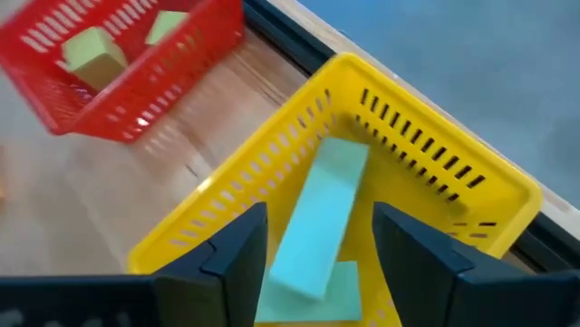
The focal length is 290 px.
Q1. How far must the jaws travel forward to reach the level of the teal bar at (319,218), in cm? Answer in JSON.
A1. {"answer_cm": 4.4}

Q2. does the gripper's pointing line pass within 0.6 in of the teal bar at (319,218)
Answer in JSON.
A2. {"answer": false}

